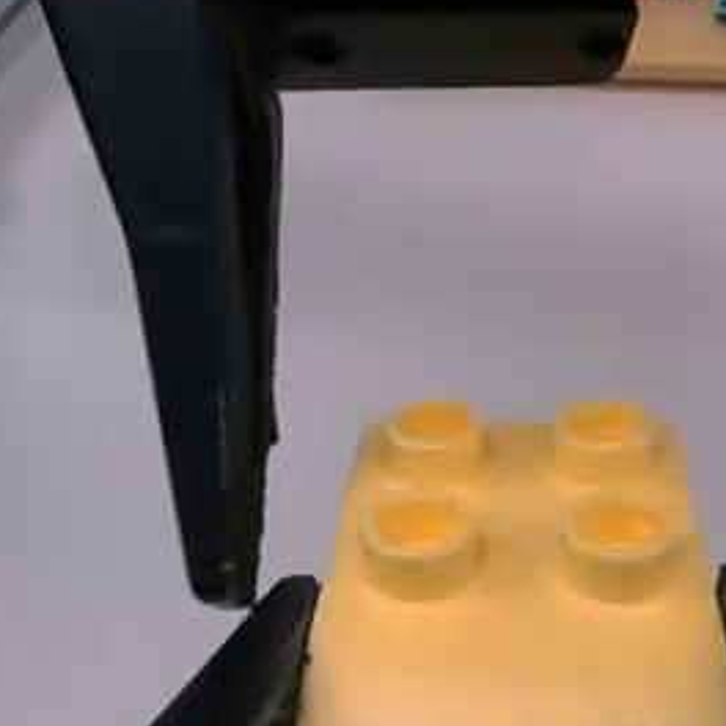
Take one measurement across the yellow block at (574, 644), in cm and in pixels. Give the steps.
True span ≈ 3.0 cm
Edges: (312, 644), (724, 644)
Apparent span = 724 − 312 = 412 px
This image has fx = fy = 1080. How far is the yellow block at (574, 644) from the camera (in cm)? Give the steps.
Distance from the camera = focal length × true span ÷ apparent span = 1080 × 3.0 ÷ 412 = 7.9 cm
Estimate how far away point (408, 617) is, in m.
0.080
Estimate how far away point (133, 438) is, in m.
0.340
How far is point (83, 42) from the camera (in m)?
0.094
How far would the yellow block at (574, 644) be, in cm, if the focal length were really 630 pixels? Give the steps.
Distance from the camera = focal length × true span ÷ apparent span = 630 × 3.0 ÷ 412 = 4.6 cm
